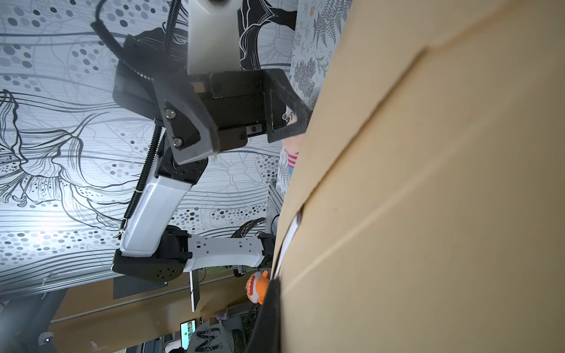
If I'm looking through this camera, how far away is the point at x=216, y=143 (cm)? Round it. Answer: 13 centimeters
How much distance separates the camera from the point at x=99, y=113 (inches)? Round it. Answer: 22 inches
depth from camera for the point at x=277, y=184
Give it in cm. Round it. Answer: 80 centimeters
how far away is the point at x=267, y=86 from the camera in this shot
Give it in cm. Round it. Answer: 19 centimeters
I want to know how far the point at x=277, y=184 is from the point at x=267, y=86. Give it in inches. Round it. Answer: 24 inches
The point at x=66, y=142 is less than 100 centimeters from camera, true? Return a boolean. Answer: True
